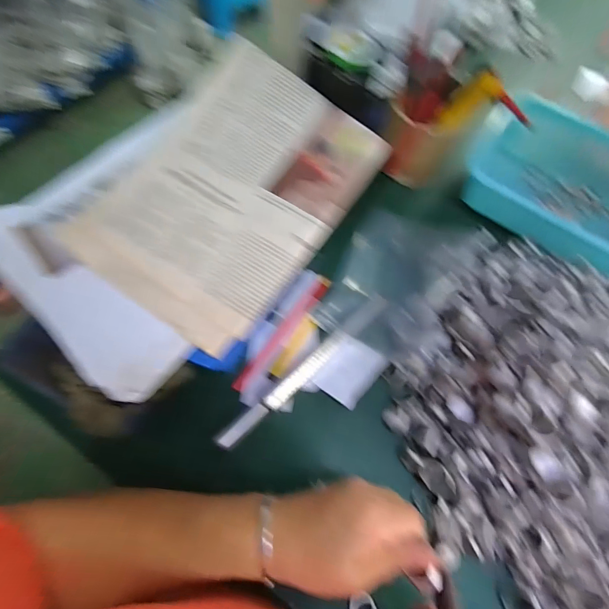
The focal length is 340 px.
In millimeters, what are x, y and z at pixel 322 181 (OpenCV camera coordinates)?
(18, -127, 352)

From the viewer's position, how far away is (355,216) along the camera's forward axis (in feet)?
1.50

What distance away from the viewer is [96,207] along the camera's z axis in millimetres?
331

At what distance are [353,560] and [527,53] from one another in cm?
85.5

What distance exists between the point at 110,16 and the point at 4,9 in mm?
338

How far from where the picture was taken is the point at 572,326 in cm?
31.3

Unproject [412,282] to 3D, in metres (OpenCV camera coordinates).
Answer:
(0.129, -0.026, 0.409)

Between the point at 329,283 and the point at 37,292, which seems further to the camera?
the point at 329,283

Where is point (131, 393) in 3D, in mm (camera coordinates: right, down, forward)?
(-138, 71, 273)

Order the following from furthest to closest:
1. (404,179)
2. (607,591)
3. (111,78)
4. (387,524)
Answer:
1. (111,78)
2. (404,179)
3. (607,591)
4. (387,524)

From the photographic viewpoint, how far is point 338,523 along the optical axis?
0.23 m

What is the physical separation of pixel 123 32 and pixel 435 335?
1.76 metres

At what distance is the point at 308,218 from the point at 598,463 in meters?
0.34

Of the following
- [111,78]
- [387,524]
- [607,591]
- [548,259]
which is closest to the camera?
[387,524]

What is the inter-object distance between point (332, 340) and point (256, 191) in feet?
0.59

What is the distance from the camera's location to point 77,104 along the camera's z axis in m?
1.47

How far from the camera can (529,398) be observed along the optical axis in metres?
0.30

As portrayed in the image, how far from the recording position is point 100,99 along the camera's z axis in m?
1.51

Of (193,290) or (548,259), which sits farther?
(548,259)

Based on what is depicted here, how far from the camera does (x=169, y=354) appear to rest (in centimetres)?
29.3

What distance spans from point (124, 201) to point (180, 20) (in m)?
1.61

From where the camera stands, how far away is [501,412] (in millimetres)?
313

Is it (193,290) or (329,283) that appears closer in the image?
(193,290)
